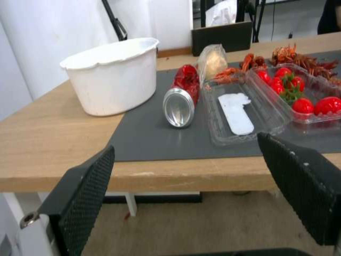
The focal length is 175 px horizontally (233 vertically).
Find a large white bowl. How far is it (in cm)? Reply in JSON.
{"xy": [112, 76], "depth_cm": 34.6}
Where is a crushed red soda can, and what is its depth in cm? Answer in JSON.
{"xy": [181, 100], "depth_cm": 29.0}
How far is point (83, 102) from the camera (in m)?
0.394
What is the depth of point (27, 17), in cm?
85.7
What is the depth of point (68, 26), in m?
0.848
